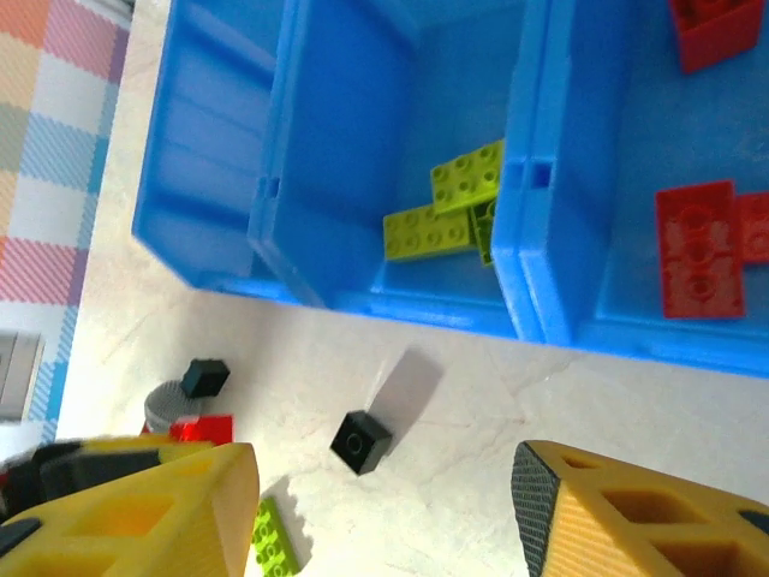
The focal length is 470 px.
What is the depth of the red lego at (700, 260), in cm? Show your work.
Real size ≈ 6.3 cm
Edges: (695, 187), (704, 318)
Size in pixels = √((704 - 695)² + (318 - 187)²) = 131 px
Distance from the camera = focal length × real size / size in pixels = 470 × 6.3 / 131 = 22.6 cm
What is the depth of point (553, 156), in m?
0.181
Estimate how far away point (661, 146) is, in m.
0.256
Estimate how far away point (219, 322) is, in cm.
46.5
